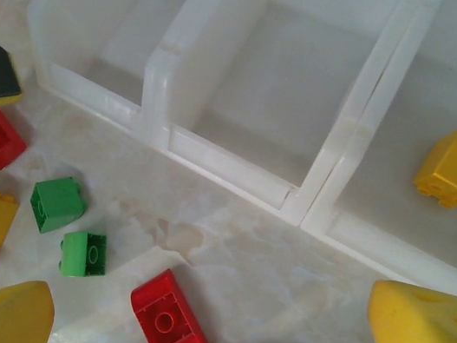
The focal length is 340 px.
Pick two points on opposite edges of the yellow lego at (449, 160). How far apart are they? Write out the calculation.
Physical size ≈ 5.0 cm
Opposite edges: (449, 135), (449, 207)
Size in the image = 207 − 135 = 72 px
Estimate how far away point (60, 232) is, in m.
0.284
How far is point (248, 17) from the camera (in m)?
0.274
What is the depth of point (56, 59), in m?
0.280
